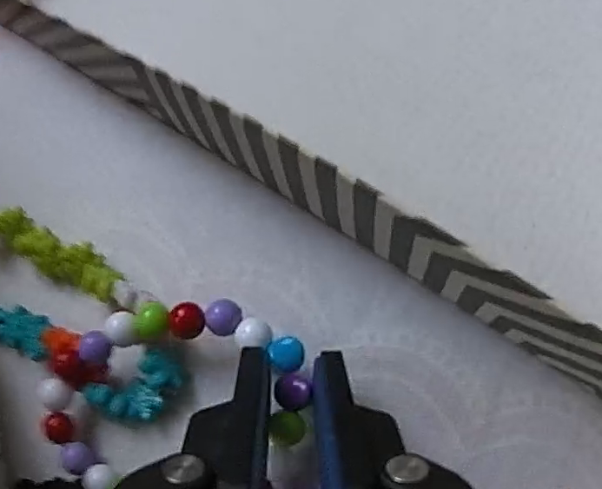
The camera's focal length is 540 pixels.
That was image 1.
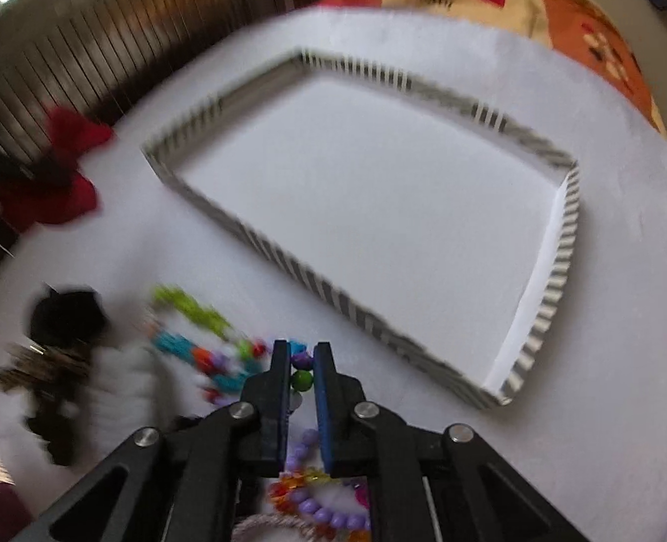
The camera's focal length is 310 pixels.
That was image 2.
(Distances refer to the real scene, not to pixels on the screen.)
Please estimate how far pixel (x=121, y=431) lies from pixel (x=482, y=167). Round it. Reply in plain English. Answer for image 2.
From pixel (x=121, y=431) to pixel (x=482, y=167) it is 32 cm.
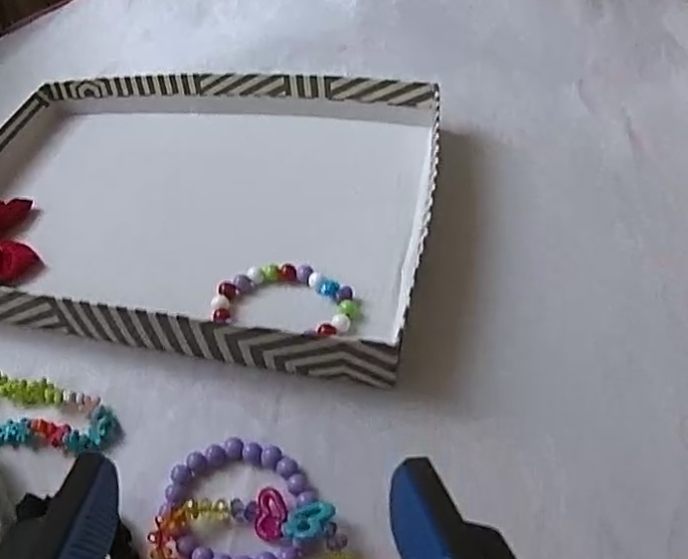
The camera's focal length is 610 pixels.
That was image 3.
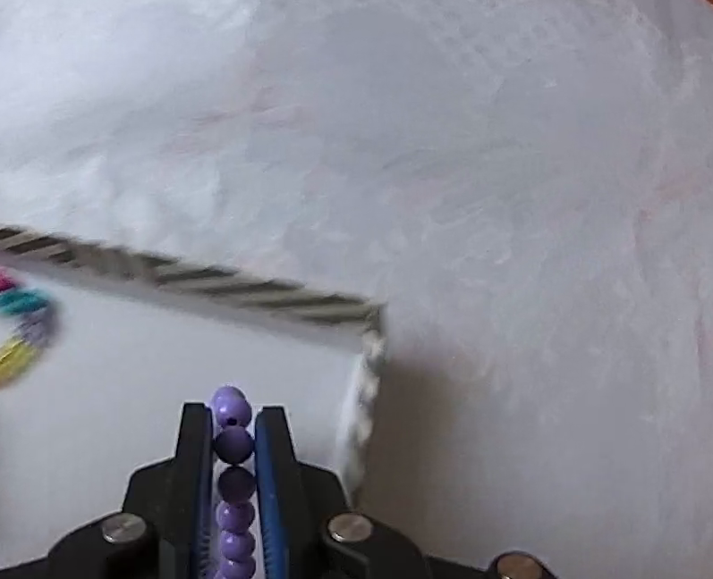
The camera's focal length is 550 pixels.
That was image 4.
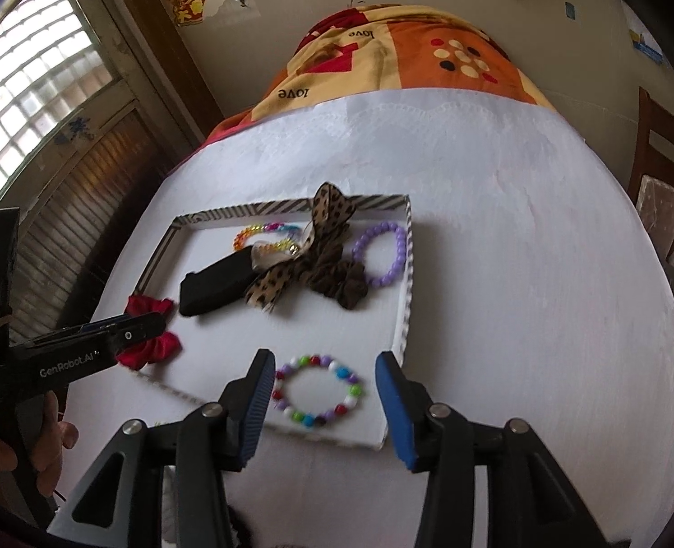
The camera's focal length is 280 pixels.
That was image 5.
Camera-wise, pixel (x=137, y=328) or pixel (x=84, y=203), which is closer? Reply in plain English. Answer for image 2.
In the comparison between pixel (x=137, y=328) and pixel (x=84, y=203), the closer to the camera is pixel (x=84, y=203).
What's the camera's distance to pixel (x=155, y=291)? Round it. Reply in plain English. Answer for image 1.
From where the picture was taken, pixel (x=155, y=291) is about 15 cm away.
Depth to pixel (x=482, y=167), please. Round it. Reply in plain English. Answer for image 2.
From the lens, pixel (x=482, y=167) is about 24 cm away.
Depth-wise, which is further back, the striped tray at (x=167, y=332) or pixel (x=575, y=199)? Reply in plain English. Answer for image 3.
Of the striped tray at (x=167, y=332) and pixel (x=575, y=199), the camera is farther from pixel (x=575, y=199).
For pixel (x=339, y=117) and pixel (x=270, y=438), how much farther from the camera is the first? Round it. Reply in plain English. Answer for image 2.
The depth of pixel (x=339, y=117) minus the depth of pixel (x=270, y=438) comes out to 21 cm.
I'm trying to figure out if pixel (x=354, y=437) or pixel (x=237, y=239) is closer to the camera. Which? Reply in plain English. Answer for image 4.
Comparing pixel (x=354, y=437) and pixel (x=237, y=239), the smaller distance from the camera belongs to pixel (x=354, y=437).
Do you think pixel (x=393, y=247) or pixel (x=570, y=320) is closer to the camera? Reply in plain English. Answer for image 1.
Looking at pixel (x=393, y=247) and pixel (x=570, y=320), the camera sits closer to pixel (x=570, y=320).
